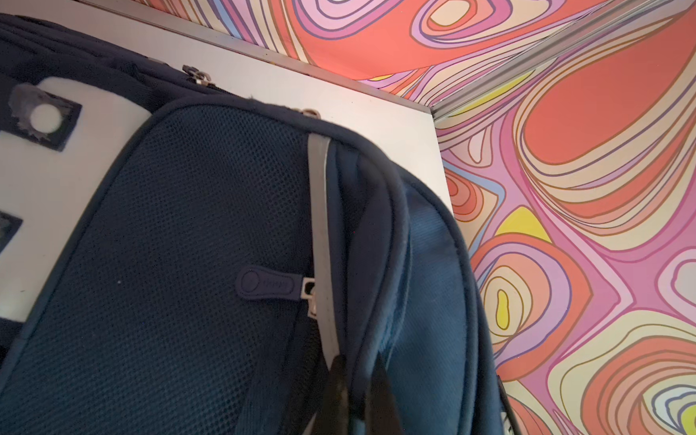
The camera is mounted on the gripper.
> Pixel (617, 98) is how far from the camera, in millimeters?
around 515 mm
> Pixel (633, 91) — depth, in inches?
around 19.7 in
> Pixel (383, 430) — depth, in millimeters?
around 63 mm
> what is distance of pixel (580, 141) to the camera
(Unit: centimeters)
around 55.6 cm
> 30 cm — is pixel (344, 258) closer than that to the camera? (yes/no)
yes
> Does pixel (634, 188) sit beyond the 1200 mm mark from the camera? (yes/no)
no
